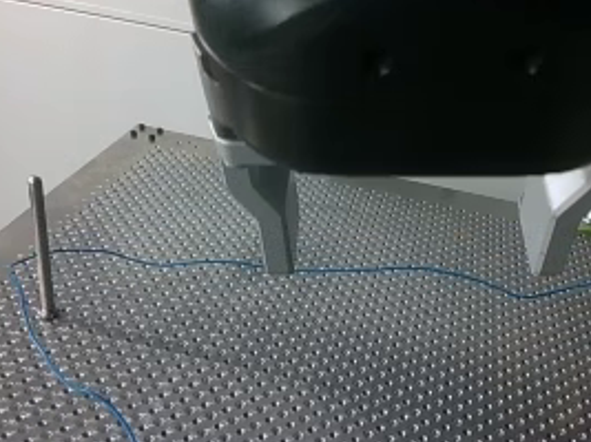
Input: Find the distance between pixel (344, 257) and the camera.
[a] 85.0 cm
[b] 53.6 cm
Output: a
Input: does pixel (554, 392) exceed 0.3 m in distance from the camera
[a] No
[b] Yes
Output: b
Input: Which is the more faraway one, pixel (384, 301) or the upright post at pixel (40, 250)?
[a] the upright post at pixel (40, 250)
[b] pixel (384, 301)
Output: b
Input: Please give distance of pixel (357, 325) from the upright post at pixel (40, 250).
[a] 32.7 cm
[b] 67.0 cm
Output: a
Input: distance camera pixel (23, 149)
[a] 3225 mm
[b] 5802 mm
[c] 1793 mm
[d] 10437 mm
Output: c
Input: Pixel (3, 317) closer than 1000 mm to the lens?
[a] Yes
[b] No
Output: a
